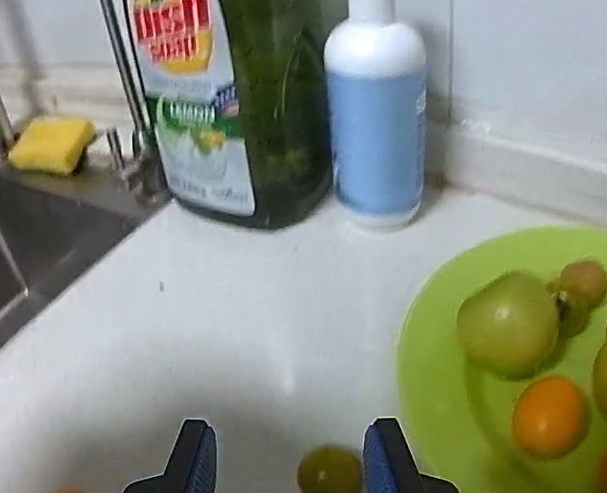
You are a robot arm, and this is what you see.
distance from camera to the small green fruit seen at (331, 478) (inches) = 8
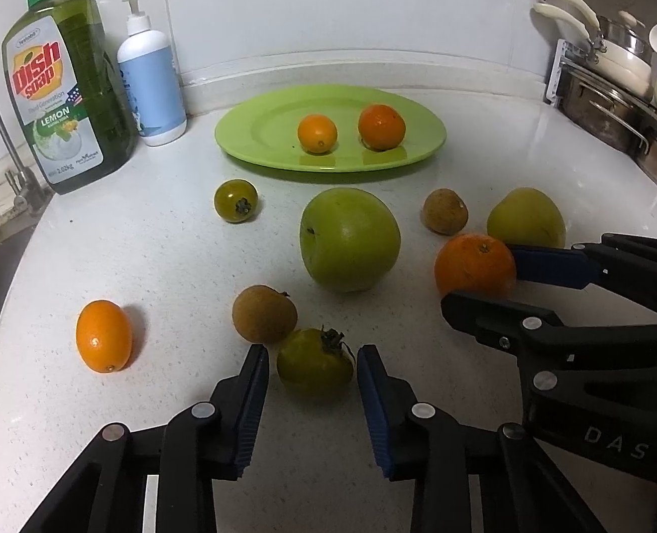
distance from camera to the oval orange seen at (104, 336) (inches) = 4
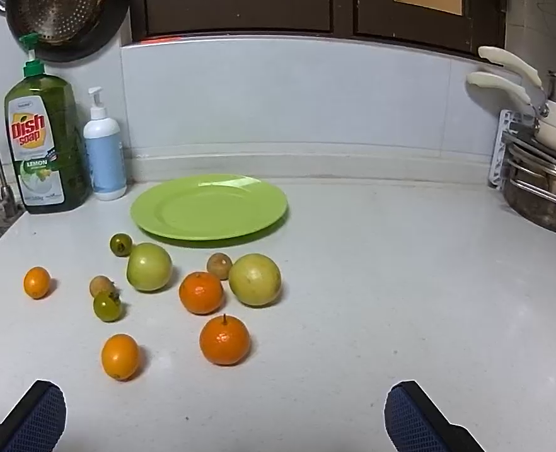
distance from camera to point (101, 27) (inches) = 21
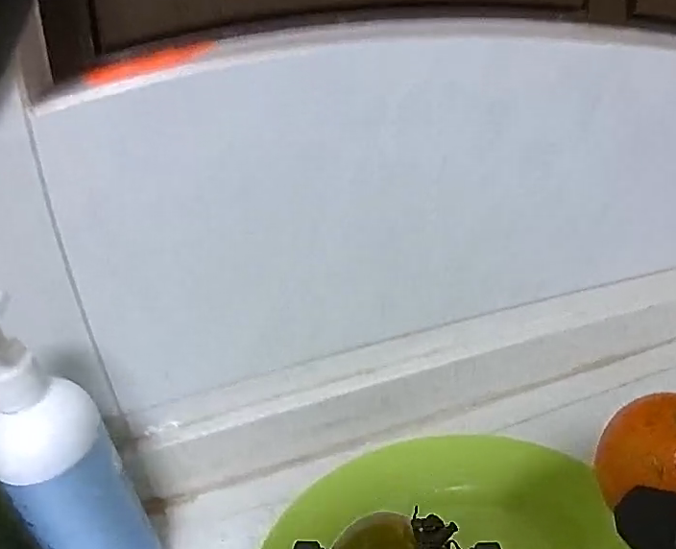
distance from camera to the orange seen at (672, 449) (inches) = 5
